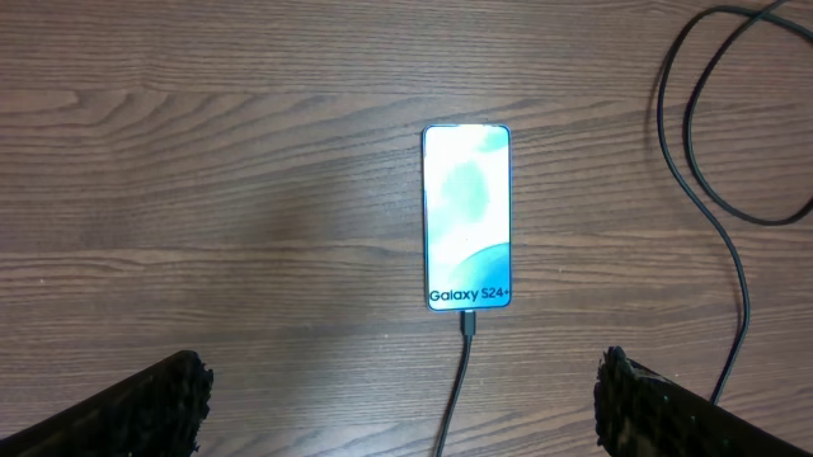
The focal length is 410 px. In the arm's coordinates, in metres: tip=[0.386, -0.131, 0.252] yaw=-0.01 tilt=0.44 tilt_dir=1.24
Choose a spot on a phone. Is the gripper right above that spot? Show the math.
Phone: pixel (466, 150)
Spot straight below the gripper: (360, 257)
Error right in the picture ≈ 0.087 m
Error up in the picture ≈ 0.091 m
Picture right, in the arm's axes = (cos(yaw), sin(yaw)) = (cos(-0.01), sin(-0.01)) = (1.000, -0.010)
Picture up, in the arm's axes = (-sin(yaw), cos(yaw)) = (0.010, 1.000)
Move = error right · picture right + error up · picture up = 0.087 · (1.000, -0.010) + 0.091 · (0.010, 1.000) = (0.088, 0.090) m
New position = tip + move = (0.386, -0.131) + (0.088, 0.090) = (0.474, -0.041) m
Distance to move = √(0.088² + 0.090²) = 0.126 m
Lined up (within 0.02 m)? 0.126 ≥ 0.02, so no
